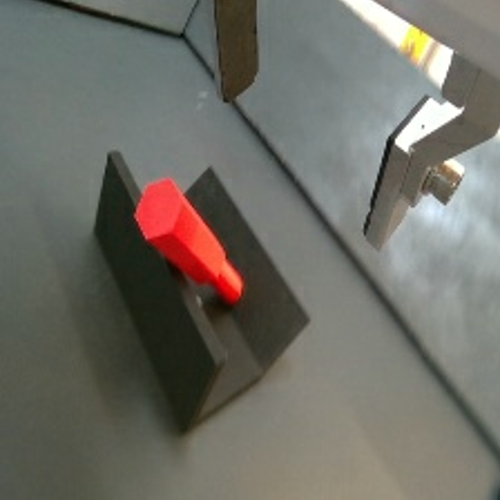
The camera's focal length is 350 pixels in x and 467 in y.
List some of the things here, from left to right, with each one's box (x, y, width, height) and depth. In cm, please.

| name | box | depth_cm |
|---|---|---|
| black U-shaped holder | [96, 152, 212, 279] | 16.2 |
| red plastic peg | [134, 179, 109, 125] | 14.9 |

